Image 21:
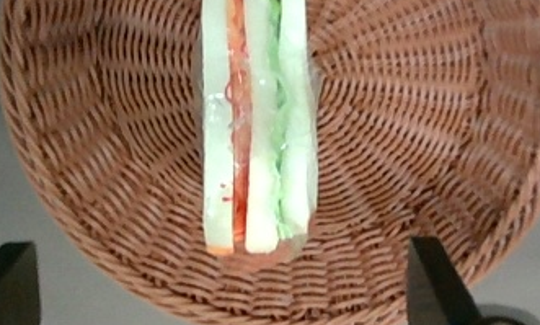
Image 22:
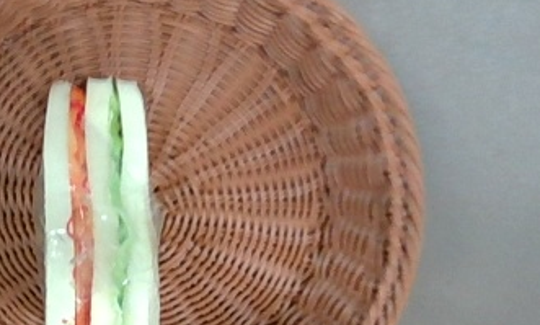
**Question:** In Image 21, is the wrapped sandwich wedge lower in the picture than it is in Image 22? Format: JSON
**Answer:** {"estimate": "no"}

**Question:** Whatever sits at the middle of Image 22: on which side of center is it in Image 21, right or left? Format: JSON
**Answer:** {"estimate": "right"}

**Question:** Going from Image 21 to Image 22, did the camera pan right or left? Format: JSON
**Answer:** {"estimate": "right"}

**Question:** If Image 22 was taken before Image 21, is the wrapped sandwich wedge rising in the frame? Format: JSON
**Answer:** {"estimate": "yes"}

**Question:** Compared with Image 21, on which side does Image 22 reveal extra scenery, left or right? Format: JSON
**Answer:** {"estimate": "right"}

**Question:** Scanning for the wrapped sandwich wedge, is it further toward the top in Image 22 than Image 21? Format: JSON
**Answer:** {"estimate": "no"}

